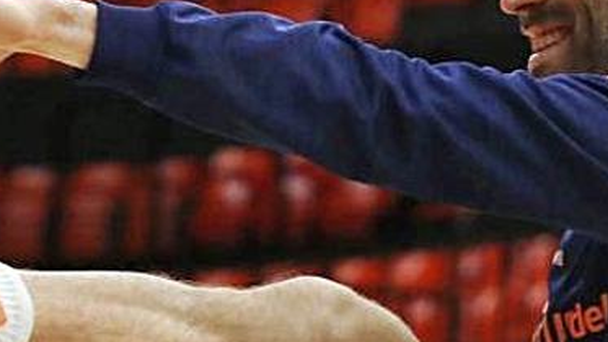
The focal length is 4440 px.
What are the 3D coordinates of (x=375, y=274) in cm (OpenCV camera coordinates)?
(24, 35, 1486)

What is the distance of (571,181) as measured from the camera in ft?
14.9

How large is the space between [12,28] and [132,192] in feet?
37.2

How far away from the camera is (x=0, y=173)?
16021mm

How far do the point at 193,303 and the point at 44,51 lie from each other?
0.73 m

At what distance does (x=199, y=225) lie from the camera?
51.3 feet

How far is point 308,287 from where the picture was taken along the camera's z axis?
17.2 feet

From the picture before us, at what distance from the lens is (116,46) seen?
14.5 feet

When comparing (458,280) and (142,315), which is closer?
(142,315)

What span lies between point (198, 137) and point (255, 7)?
0.86 metres

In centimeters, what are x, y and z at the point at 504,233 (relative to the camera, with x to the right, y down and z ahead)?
(67, 21, 1491)

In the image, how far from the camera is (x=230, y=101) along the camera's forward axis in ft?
14.5

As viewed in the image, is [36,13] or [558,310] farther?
[558,310]

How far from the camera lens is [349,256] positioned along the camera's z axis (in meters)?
15.4

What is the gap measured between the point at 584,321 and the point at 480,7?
1134cm

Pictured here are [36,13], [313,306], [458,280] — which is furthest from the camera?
[458,280]

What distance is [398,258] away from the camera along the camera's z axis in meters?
15.0

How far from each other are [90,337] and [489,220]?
10.1 metres

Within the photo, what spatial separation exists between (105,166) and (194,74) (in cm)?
1148

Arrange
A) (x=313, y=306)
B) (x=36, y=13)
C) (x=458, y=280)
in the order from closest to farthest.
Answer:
(x=36, y=13) < (x=313, y=306) < (x=458, y=280)

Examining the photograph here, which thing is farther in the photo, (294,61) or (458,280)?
(458,280)

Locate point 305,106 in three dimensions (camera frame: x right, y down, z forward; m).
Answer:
(0.00, -0.06, 4.46)

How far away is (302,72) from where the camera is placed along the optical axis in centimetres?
447
